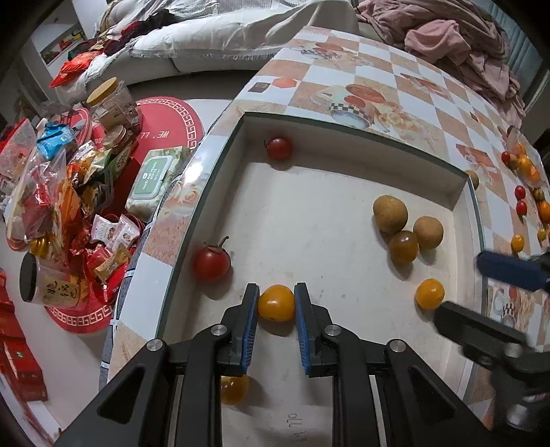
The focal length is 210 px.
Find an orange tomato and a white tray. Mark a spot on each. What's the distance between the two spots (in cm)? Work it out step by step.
Orange tomato: at (276, 303), depth ≈ 11.1 cm
White tray: at (309, 213), depth ≈ 15.1 cm
Offset across the image ≈ 5.7 cm
Depth offset = 15.1 − 11.1 = 4.0 cm
Total distance = √(offset across the image² + depth offset²) = √(5.7² + 4.0²) = 7.0 cm
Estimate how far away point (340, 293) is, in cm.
13.0
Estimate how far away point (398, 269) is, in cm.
13.5
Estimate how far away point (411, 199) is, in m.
0.156
